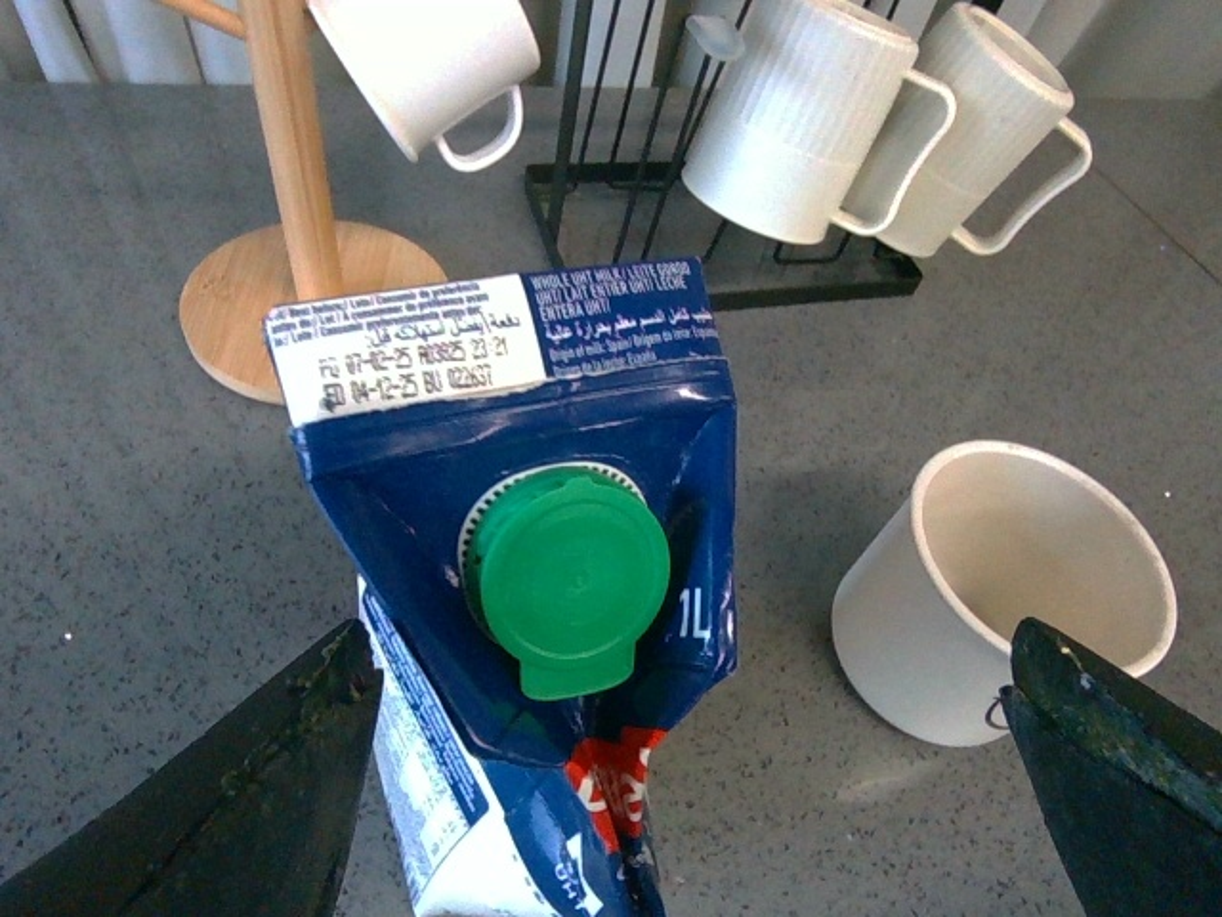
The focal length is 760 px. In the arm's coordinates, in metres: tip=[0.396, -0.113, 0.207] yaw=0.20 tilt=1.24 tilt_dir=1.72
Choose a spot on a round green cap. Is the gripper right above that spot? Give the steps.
Round green cap: pixel (566, 568)
Where the gripper would land: (644, 698)
Offset right in the picture: about -0.015 m
Offset up in the picture: about 0.012 m
Picture right, in the arm's axes = (cos(yaw), sin(yaw)) = (cos(0.20), sin(0.20)) = (0.980, 0.199)
Picture up, in the arm's axes = (-sin(yaw), cos(yaw)) = (-0.199, 0.980)
Move = offset right * picture right + offset up * picture up = -0.015 * (0.980, 0.199) + 0.012 * (-0.199, 0.980) = (-0.017, 0.009) m
Goal = tip + move = (0.396, -0.113) + (-0.017, 0.009) = (0.379, -0.104) m
Length of the move = sqrt((-0.017)^2 + 0.009^2) = 0.019 m
Lined up (within 0.02 m)? 0.019 < 0.02, so yes
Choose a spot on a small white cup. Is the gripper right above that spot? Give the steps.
Small white cup: pixel (1003, 535)
Where the gripper would land: (644, 698)
Offset right in the picture: about 0.181 m
Offset up in the picture: about 0.137 m
Picture right, in the arm's axes = (cos(yaw), sin(yaw)) = (cos(0.20), sin(0.20)) = (0.980, 0.199)
Picture up, in the arm's axes = (-sin(yaw), cos(yaw)) = (-0.199, 0.980)
Move = offset right * picture right + offset up * picture up = 0.181 * (0.980, 0.199) + 0.137 * (-0.199, 0.980) = (0.150, 0.170) m
Goal = tip + move = (0.396, -0.113) + (0.150, 0.170) = (0.546, 0.057) m
Length of the move = sqrt(0.150^2 + 0.170^2) = 0.227 m
Lined up (within 0.02 m)? 0.227 >= 0.02, so no
